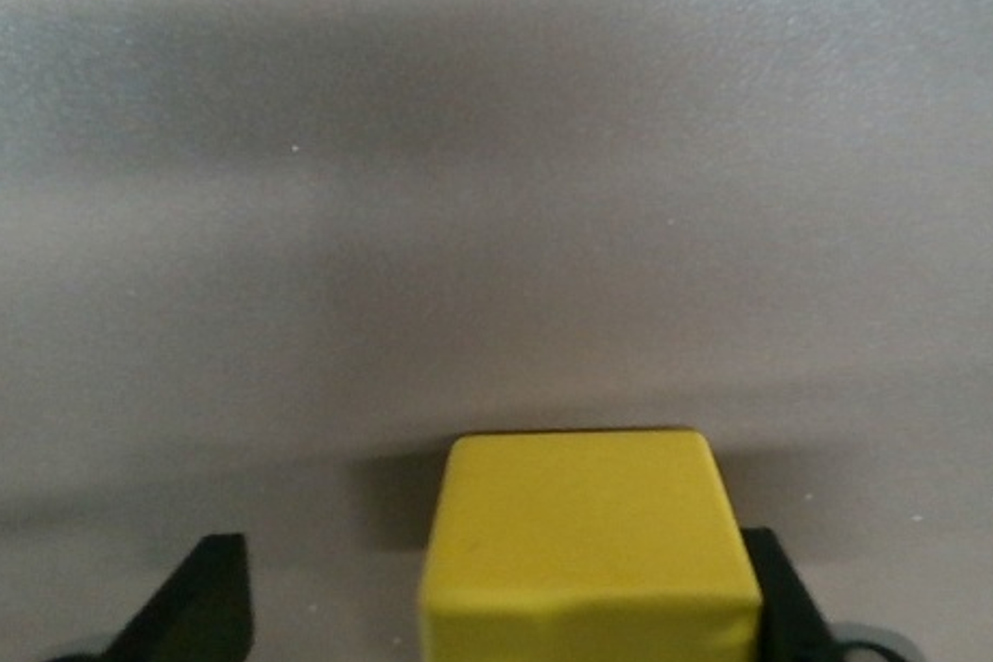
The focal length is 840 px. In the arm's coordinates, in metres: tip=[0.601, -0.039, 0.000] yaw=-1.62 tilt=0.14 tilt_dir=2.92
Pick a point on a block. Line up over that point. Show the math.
Block: pixel (587, 578)
Spot straight below the gripper: (491, 550)
Gap right in the picture ≈ 0.017 m
Gap up in the picture ≈ 0.016 m (measured in the arm's xy plane; from this camera angle, the point appears below the landing spot)
Picture right, in the arm's axes = (cos(yaw), sin(yaw)) = (cos(-1.62), sin(-1.62)) = (-0.049, -0.999)
Picture up, in the arm's axes = (-sin(yaw), cos(yaw)) = (0.999, -0.049)
Move = gap right × picture right + gap up × picture up = 0.017 × (-0.049, -0.999) + 0.016 × (0.999, -0.049) = (0.015, -0.018) m
New position = tip + move = (0.601, -0.039) + (0.015, -0.018) = (0.616, -0.057) m
Distance to move = √(0.015² + (-0.018)²) = 0.023 m
Already lined up (within 0.02 m)? 0.023 ≥ 0.02, so no
